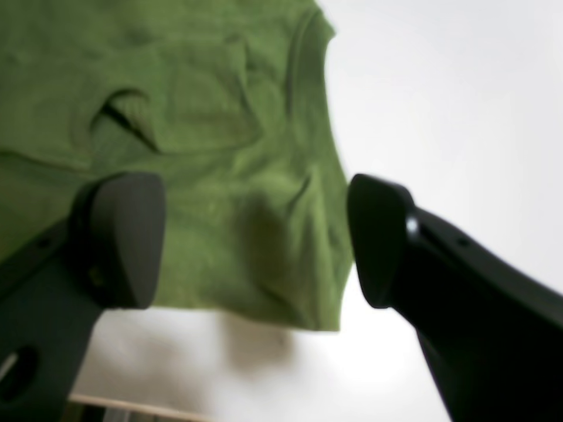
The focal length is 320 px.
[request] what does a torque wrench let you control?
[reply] how tightly a bolt is turned
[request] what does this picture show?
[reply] a crumpled green cloth lies on a white surface, with two dark gripper fingers reaching in from the sides.
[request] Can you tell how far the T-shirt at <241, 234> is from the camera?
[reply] about 0.206 m
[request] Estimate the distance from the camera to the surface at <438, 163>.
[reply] about 0.253 m
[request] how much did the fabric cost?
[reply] can't tell from a photo
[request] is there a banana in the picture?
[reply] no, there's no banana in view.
